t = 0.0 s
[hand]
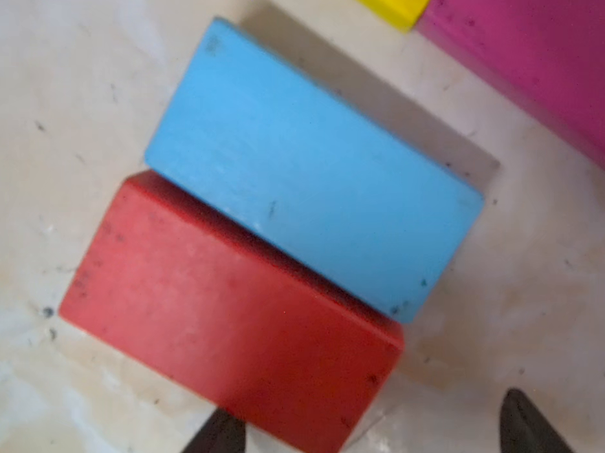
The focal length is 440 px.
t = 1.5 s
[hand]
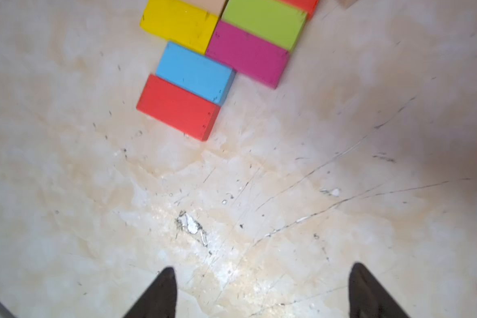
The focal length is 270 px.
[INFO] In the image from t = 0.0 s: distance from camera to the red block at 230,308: 0.080 meters
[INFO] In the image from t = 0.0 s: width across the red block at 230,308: 0.030 meters
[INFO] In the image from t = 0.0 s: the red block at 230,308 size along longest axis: 0.058 meters
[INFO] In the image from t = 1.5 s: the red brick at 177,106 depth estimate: 0.213 meters
